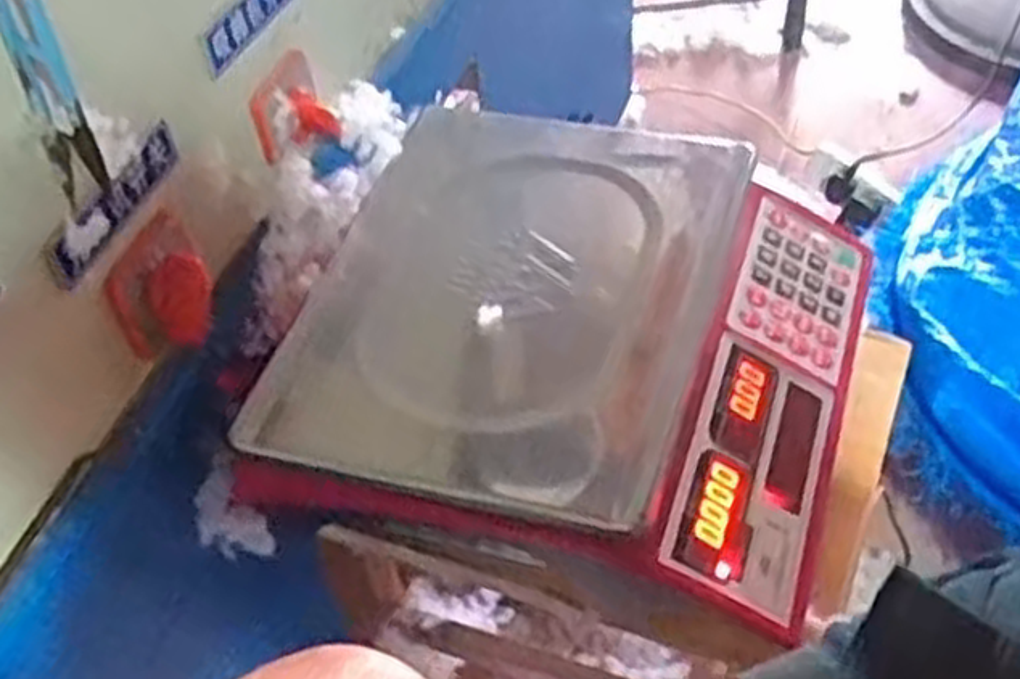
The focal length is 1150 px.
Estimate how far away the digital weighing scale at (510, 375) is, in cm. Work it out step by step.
Opposite edges: (235, 419), (815, 569)
Actual span ≈ 35.1 cm
Span in pixels = √((815 - 235)² + (569 - 419)²) = 599 px
Depth = focal length · actual span / span in pixels = 1150 · 35.1 / 599 = 67.4 cm
